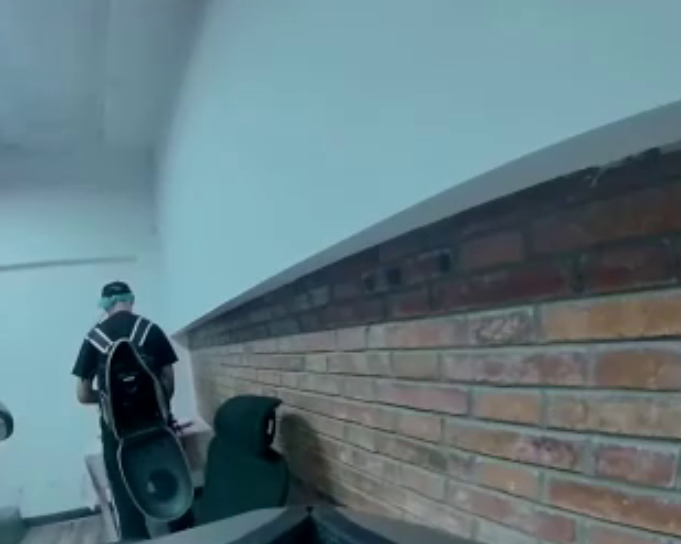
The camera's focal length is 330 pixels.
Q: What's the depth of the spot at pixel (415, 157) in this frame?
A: Approximately 0.42 meters
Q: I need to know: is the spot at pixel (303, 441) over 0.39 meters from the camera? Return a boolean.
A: True
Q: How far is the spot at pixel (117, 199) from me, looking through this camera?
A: Approximately 2.59 meters
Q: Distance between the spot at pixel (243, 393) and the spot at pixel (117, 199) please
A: Approximately 2.24 meters
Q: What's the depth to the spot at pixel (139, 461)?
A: Approximately 1.24 meters
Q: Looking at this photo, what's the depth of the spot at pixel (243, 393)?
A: Approximately 1.43 meters
